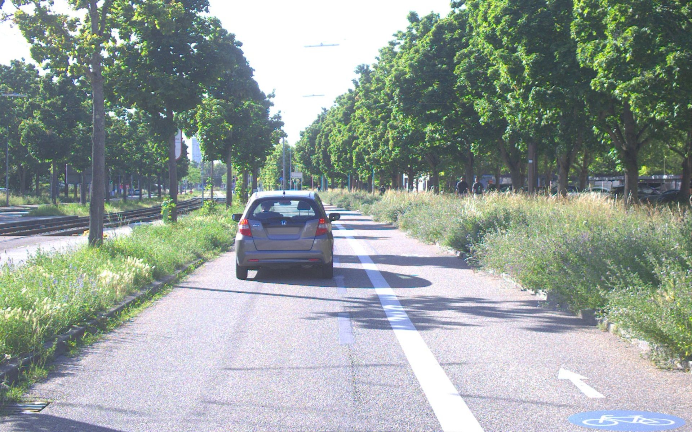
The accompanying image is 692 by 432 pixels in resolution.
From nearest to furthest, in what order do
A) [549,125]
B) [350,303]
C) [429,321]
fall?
[429,321]
[350,303]
[549,125]

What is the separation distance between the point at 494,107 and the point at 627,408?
47.4 meters

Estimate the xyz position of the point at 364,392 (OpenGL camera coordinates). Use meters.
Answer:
(0.16, -1.39, -9.55)

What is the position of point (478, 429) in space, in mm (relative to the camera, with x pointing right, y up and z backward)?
(870, -1396, -7948)

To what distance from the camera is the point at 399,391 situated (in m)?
9.49

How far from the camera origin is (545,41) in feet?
143

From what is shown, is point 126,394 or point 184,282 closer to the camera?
point 126,394

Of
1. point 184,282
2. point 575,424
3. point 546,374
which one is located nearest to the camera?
point 575,424

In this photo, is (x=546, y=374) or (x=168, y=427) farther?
(x=546, y=374)

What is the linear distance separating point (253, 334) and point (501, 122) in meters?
52.3

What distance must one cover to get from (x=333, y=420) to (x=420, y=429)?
0.67m

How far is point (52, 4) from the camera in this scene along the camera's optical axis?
792 inches

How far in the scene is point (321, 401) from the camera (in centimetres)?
915

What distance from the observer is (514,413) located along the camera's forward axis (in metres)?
8.52

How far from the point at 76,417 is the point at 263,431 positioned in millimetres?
1489

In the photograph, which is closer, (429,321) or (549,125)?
(429,321)

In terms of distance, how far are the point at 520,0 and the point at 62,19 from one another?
2373cm

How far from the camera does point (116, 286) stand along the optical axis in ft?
54.0

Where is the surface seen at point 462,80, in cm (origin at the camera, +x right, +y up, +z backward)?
(611, 672, -6375)

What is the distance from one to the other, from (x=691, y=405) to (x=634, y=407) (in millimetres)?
437

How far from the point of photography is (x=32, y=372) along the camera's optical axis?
10.5 meters

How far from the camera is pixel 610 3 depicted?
3173 centimetres

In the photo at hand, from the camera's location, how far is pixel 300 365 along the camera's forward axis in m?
11.0
